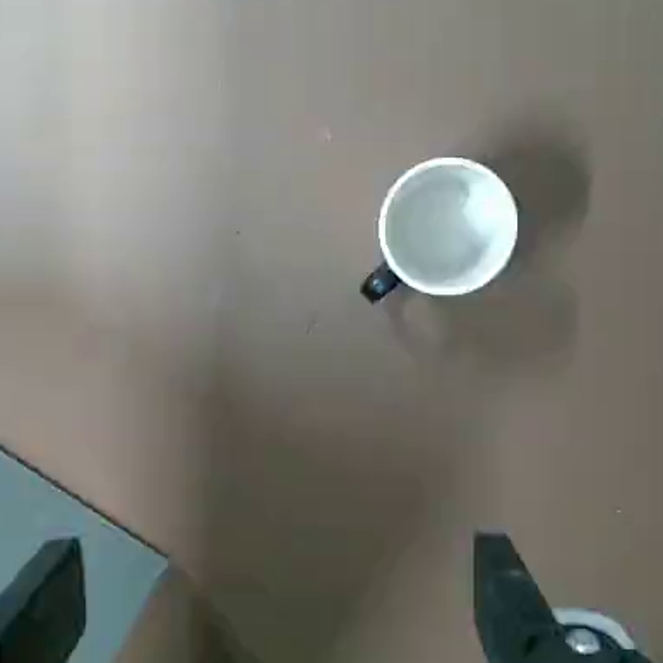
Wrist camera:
Before grasping the mug, what lateral and vertical alignment move is needed in cm? Number only. Count right and up as positive.
=> 11.1, 8.9
Give the along-axis distance from the fingertip plane to the mug. Measure in cm. Number only.
=> 39.5
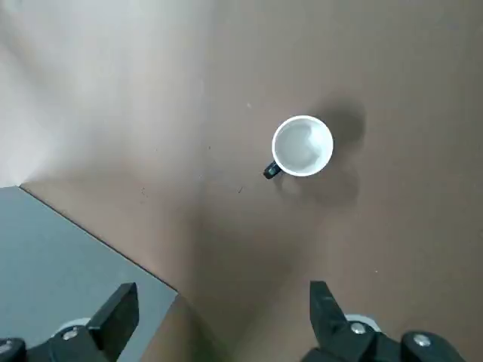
Before grasping the mug, what lateral and vertical alignment move is needed in cm? Number only. Count right and up as positive.
=> 11.8, 8.5
Give the along-axis distance from the fingertip plane to the mug. Measure in cm. Number only.
=> 39.6
